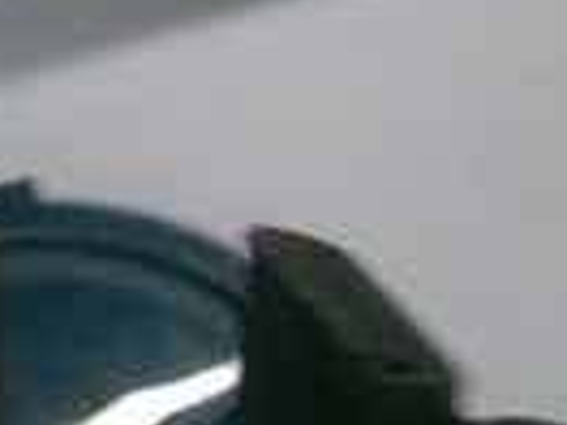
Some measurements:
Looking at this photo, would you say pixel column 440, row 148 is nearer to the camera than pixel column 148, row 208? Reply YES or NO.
NO

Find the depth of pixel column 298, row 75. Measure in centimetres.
34.2 centimetres

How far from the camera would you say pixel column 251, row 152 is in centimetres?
31.2 centimetres

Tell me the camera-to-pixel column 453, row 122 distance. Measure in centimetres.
35.2 centimetres

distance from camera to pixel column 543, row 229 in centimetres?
33.4 centimetres

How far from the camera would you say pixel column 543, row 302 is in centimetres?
31.4 centimetres

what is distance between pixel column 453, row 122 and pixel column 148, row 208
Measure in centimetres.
12.2 centimetres

